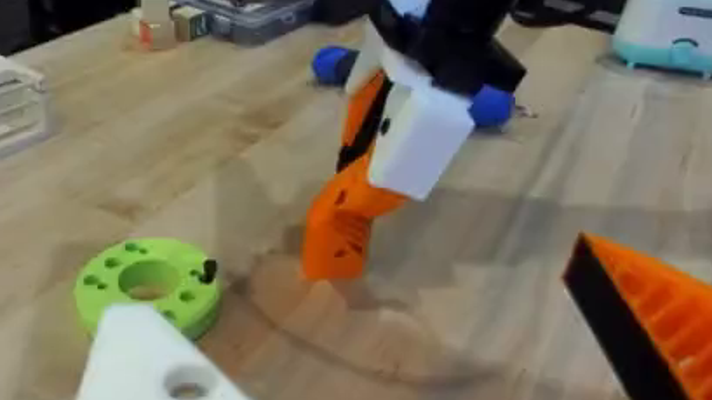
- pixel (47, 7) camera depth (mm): 2647
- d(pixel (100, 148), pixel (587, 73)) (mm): 564
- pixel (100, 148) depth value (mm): 521
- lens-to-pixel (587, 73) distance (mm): 790
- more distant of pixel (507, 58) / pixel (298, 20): pixel (298, 20)
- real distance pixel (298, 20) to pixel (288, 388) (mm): 560
